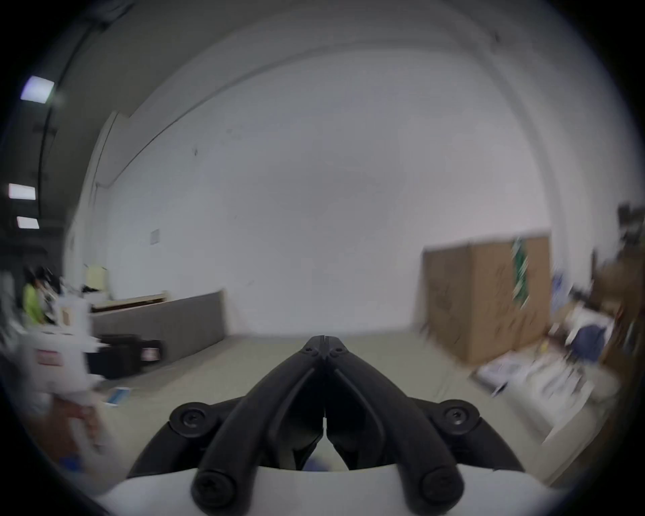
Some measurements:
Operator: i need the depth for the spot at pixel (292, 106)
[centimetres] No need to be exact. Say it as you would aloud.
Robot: one hundred thirty-five centimetres
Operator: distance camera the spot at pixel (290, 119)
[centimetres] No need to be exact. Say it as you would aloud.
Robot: one hundred thirty-five centimetres
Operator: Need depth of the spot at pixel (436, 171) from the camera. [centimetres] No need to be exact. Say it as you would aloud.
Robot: one hundred thirteen centimetres
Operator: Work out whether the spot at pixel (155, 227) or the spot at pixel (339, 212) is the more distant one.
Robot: the spot at pixel (155, 227)
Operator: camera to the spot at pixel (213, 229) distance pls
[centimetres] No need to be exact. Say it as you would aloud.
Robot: one hundred forty-seven centimetres
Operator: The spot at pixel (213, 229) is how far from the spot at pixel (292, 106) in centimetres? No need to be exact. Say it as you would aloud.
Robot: one hundred thirty centimetres
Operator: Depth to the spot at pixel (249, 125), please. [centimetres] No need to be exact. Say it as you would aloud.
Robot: one hundred forty-three centimetres
